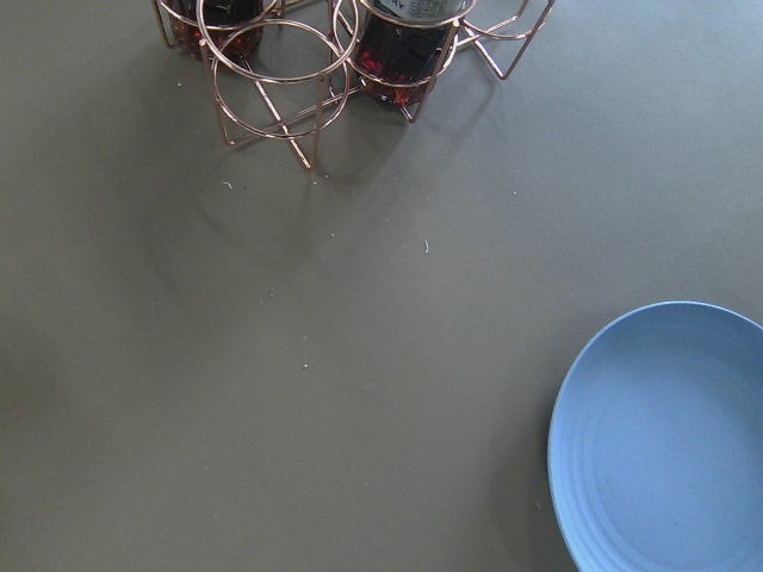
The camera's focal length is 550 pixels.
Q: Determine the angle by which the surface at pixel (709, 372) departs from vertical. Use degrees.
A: 68°.
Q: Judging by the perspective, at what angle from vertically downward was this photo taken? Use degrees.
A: 15°.
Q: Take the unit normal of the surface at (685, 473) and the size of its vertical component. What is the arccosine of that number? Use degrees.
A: 1°.
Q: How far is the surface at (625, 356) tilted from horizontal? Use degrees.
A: 23°.
